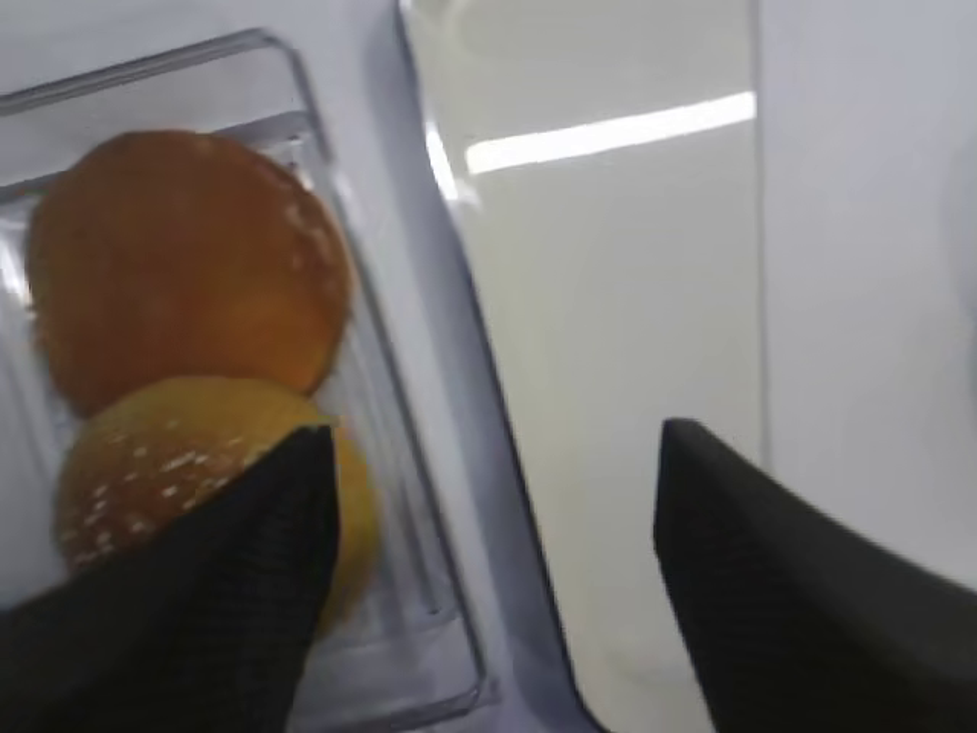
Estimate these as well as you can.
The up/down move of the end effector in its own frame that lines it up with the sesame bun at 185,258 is 1 centimeter up.
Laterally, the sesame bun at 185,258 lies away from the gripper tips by 9 centimeters left.
